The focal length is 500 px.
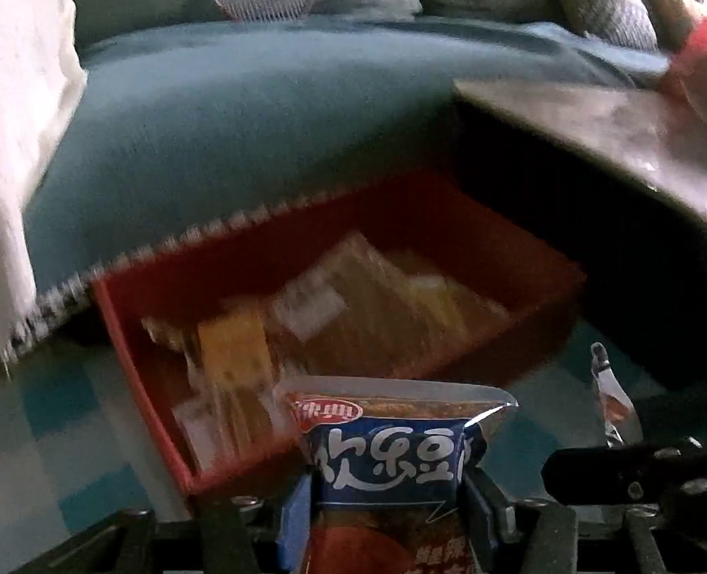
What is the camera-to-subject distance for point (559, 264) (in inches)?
12.50

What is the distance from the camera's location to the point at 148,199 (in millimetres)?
310

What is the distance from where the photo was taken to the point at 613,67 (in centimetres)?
60.3

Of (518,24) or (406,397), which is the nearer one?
(406,397)

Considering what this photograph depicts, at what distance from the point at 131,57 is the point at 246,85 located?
0.315 meters

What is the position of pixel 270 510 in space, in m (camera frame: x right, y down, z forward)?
(-0.019, 0.048, 0.099)

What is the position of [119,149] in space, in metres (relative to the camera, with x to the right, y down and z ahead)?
(-0.157, -0.097, 0.301)

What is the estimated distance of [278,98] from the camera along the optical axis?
354mm

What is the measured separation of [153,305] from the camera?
330 mm

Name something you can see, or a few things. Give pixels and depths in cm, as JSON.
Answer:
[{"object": "blue-and-red snack packet", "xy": [395, 453], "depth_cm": 13.8}]

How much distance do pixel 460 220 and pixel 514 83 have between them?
173 millimetres

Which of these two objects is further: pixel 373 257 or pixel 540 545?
pixel 373 257

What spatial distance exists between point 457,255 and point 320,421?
10.90 inches

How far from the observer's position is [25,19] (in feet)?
0.863

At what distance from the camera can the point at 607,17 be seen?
1.029m

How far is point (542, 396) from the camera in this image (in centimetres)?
31.4

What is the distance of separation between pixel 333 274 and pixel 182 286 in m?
0.110

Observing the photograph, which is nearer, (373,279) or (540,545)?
(540,545)
